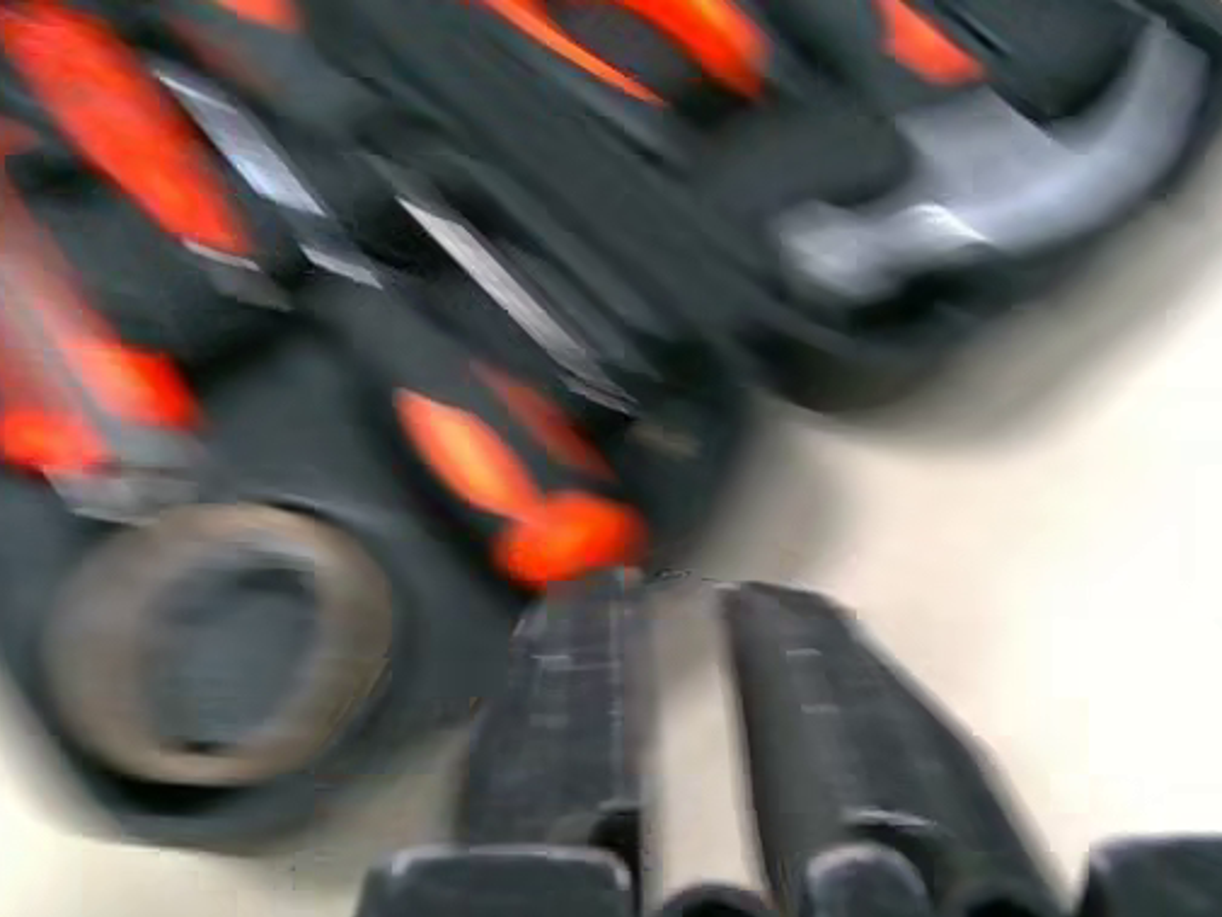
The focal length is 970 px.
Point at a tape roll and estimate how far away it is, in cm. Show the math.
Location: (110, 630)
Opposite edges: (44, 646), (393, 646)
Size in pixels = 393 - 44 = 349 px
Physical size ≈ 6.0 cm
Distance = focal length * physical size / size in pixels = 970 * 6.0 / 349 = 16.7 cm
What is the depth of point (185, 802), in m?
0.152
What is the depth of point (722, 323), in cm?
18.4
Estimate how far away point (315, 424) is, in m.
0.185
